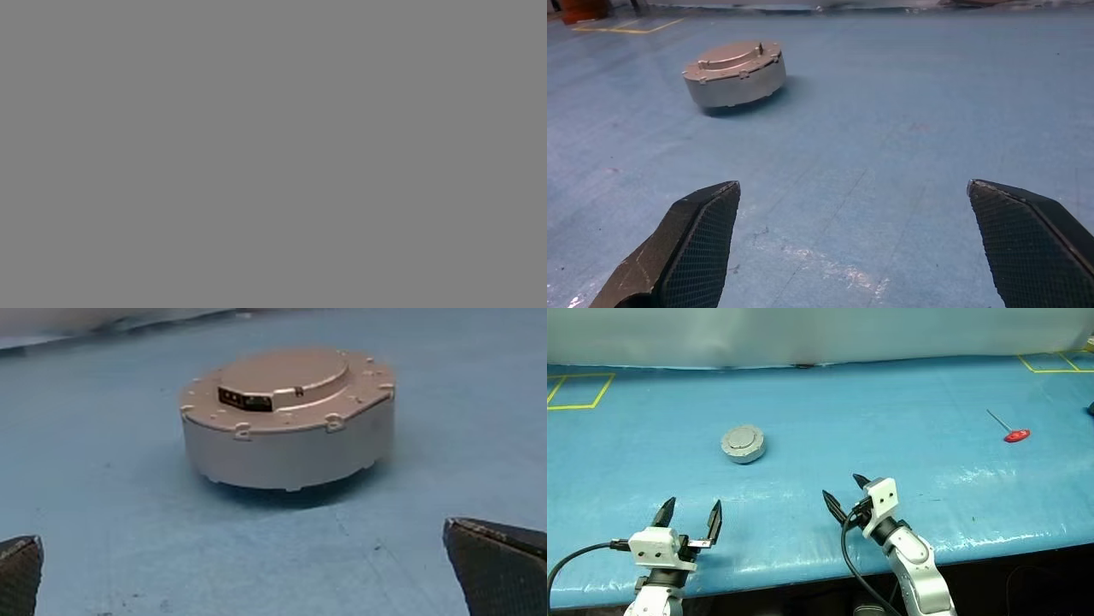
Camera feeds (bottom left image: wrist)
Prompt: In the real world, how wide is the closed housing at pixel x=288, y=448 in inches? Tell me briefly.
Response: Just about 3.6 inches.

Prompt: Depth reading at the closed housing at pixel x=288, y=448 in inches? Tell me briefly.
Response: 10.0 inches or so.

